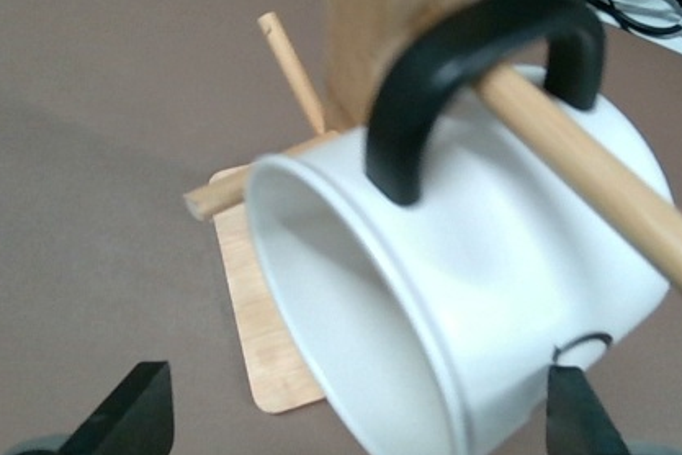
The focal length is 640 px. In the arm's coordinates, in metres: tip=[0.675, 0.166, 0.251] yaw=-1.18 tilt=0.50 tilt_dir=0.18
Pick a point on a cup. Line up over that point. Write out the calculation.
Cup: pixel (430, 313)
Going straight down, the gripper lands at: (351, 405)
Offset right in the image ≈ 0.013 m
Offset up in the image ≈ 0.015 m
Image right, in the arm's axes = (cos(yaw), sin(yaw)) = (cos(-1.18), sin(-1.18)) = (0.381, -0.925)
Image up, in the arm's axes = (-sin(yaw), cos(yaw)) = (0.925, 0.381)
Move = offset right * image right + offset up * image up = 0.013 * (0.381, -0.925) + 0.015 * (0.925, 0.381) = (0.019, -0.006) m
Goal = tip + move = (0.675, 0.166) + (0.019, -0.006) = (0.694, 0.160) m
Length of the move = sqrt(0.019^2 + (-0.006)^2) = 0.01992 m
Lined up to begin with (within 0.02 m)? 0.01992 < 0.02, so yes
